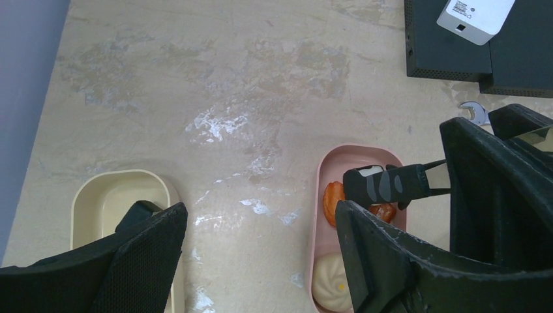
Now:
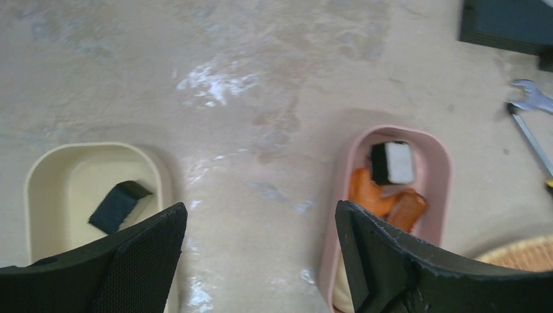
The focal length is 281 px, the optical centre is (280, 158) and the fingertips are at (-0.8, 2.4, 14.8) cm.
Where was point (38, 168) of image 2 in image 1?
[82, 192]
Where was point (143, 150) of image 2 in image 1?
[159, 176]
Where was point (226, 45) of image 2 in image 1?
[221, 96]
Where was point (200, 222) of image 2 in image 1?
[203, 235]
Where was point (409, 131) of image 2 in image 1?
[367, 147]
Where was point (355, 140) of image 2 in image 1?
[322, 158]
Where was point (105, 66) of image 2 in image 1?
[133, 119]
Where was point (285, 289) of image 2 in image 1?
[277, 293]
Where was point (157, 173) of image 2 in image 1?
[168, 191]
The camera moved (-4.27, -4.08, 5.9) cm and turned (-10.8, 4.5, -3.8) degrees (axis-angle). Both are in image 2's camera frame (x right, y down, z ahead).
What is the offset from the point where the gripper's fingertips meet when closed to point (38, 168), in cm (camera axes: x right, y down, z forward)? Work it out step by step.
Same point in image 1: (82, 192)
Lens distortion: small
Without the rotation = (82, 192) rotated by (10.8, -4.5, 3.8) degrees = (47, 125)
Disparity in y = 125 − 168 = -43 px
Pixels from centre = 125 − 158 = -33 px
Depth = (focal length × move down − pixels from centre × move ahead) / disparity = (281 × (-4.08) − (-33) × 5.9) / (-43) = (-1146.48 − (-194.7)) / (-43) = -951.78 / (-43) = 22.1 cm
Right of the camera ≈ -19.4 cm
Down from the camera ≈ 0.8 cm
Offset = (right, down, depth) − fingertips = (-19.4, 0.8, 22.1) − (-0.8, 2.4, 14.8) = (-18.6, -1.6, 7.3) cm
If I closed now, would that point be between the fingertips? no
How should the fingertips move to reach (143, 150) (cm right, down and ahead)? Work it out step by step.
Same point in image 1: (159, 176)
Lens distortion: small
Without the rotation = (159, 176) rotated by (10.8, -4.5, 3.8) degrees = (131, 113)
Disparity in y = 113 − 150 = -37 px
Pixels from centre = 113 − 158 = -45 px
Depth = (focal length × move down − pixels from centre × move ahead) / disparity = (281 × (-4.08) − (-45) × 5.9) / (-37) = (-1146.48 − (-265.5)) / (-37) = -880.98 / (-37) = 23.8 cm
Right of the camera = (x − centre x) × depth / focal length = (143 − 280) × 23.8 / 281 = -11.6 cm
Down from the camera = (y − centre y) × depth / focal length = (150 − 158) × 23.8 / 281 = -0.7 cm
Offset = (right, down, depth) − fingertips = (-11.6, -0.7, 23.8) − (-0.8, 2.4, 14.8) = (-10.8, -3.1, 9.0) cm
If I closed now, would that point be between the fingertips? no
